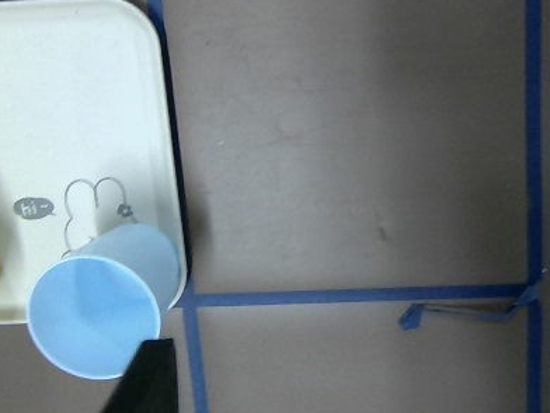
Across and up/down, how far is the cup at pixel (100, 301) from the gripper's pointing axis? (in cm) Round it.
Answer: 16 cm to the left; 9 cm down
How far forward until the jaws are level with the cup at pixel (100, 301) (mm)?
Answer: 247 mm
